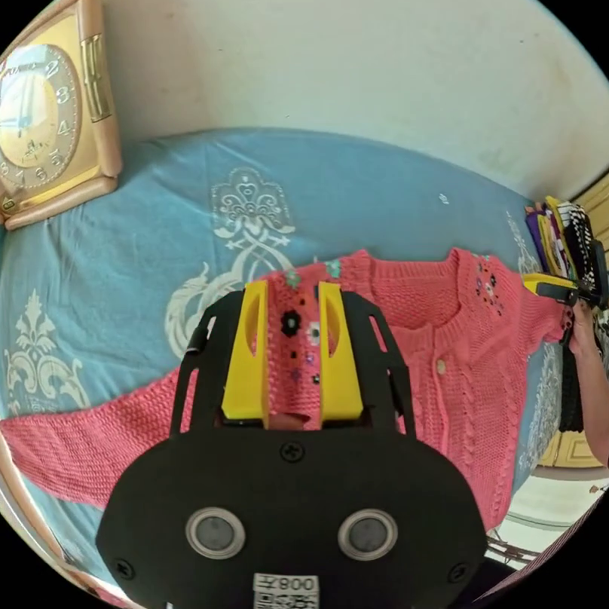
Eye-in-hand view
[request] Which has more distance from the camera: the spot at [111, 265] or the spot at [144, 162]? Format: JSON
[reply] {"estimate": "spot at [144, 162]"}
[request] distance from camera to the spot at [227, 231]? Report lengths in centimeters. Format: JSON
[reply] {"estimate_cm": 24.0}
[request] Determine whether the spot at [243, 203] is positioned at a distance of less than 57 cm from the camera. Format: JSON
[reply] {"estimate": true}
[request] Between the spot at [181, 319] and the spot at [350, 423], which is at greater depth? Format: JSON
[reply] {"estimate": "spot at [181, 319]"}
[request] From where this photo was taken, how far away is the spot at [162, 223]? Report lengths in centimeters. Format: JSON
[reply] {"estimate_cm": 22.4}
